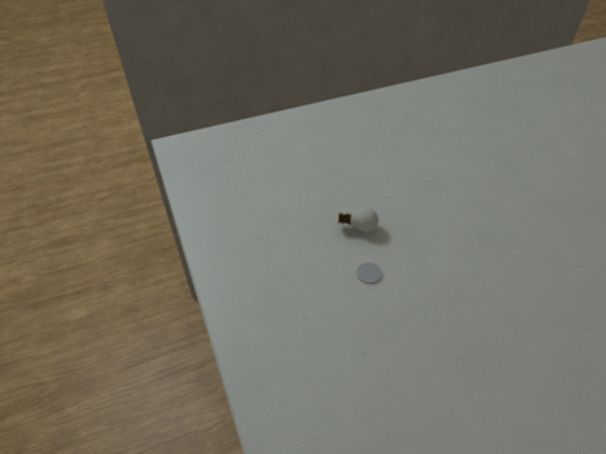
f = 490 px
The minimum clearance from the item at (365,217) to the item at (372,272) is 37 mm.
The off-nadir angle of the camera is 43 deg.
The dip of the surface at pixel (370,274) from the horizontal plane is 0 deg.
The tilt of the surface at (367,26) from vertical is 0 deg.
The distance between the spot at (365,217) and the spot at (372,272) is 60 mm.
